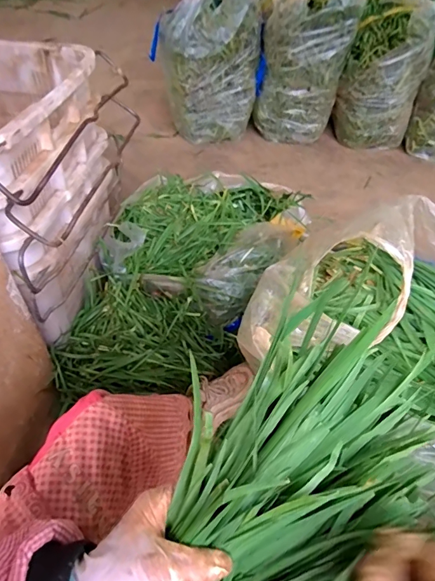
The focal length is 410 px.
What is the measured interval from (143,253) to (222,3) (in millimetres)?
950

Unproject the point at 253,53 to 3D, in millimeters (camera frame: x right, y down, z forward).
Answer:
(123, -826, 1471)

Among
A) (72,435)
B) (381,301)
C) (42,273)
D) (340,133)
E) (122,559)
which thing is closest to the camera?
(122,559)

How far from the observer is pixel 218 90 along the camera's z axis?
4.997 ft

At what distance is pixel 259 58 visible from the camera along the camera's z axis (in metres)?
1.495

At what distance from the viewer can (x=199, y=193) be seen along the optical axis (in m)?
1.075

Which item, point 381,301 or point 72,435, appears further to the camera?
point 381,301

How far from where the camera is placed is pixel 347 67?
1.460 m

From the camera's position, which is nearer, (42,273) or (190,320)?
(42,273)

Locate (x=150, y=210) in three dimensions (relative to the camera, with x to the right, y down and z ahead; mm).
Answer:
(-174, -205, 1060)

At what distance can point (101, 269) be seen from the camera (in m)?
0.990

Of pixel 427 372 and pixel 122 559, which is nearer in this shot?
pixel 122 559

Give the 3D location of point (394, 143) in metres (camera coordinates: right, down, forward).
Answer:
(0.681, -0.562, 1.616)

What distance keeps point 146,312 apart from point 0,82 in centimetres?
59.2

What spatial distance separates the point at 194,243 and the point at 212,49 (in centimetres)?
82.4

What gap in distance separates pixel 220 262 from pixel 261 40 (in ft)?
3.154

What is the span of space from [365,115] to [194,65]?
0.646 metres

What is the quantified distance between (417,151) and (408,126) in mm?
100

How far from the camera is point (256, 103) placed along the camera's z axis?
5.239 feet

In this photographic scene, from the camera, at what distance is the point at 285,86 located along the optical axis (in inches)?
59.02

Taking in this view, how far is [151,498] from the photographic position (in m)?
0.301

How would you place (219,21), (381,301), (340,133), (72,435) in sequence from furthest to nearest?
(340,133) → (219,21) → (381,301) → (72,435)

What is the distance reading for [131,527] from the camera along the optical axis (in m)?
0.285
